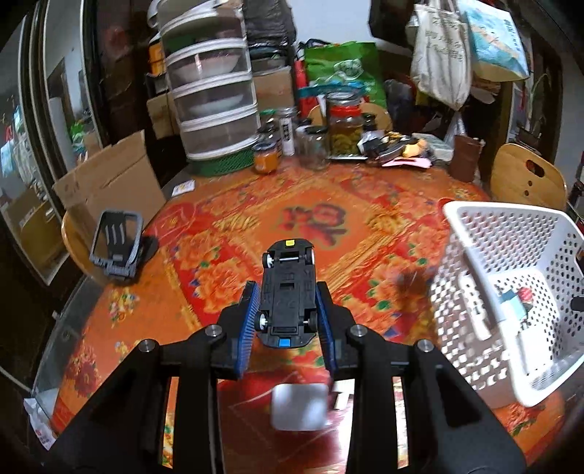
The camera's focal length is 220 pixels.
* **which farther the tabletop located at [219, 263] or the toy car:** the tabletop
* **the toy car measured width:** 3 cm
